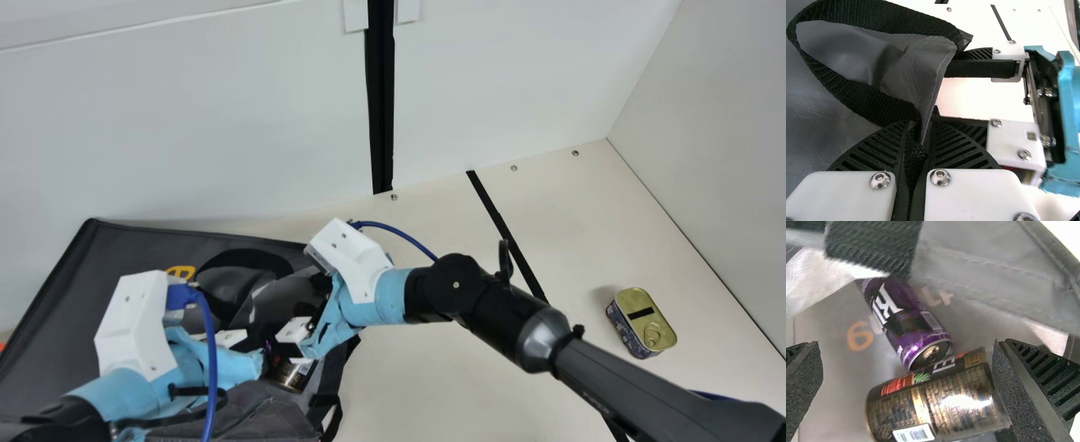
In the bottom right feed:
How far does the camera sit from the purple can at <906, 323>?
approximately 0.255 meters

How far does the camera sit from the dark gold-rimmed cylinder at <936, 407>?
approximately 0.196 meters

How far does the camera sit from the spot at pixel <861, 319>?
approximately 0.332 meters

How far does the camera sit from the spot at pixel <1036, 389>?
approximately 0.081 meters

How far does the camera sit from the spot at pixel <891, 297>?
approximately 0.277 meters

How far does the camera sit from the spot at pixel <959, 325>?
approximately 0.301 meters

